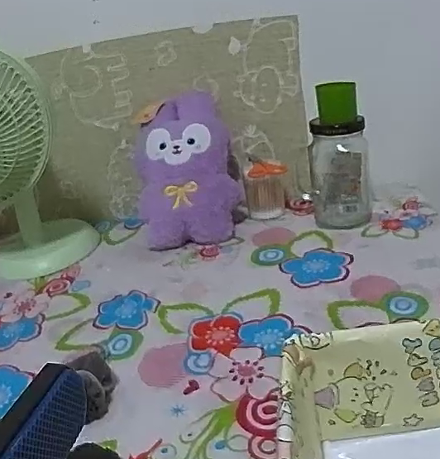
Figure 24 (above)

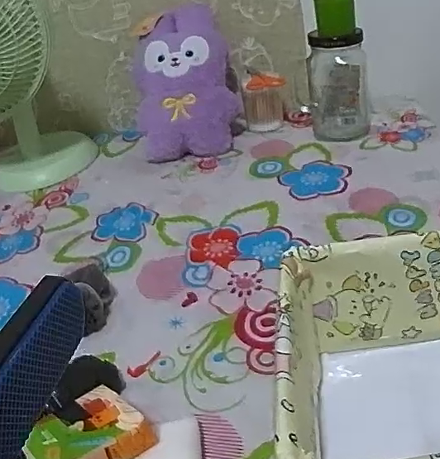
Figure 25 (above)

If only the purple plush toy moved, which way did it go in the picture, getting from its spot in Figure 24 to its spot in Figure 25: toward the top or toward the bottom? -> Toward the top.
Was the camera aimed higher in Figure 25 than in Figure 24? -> No.
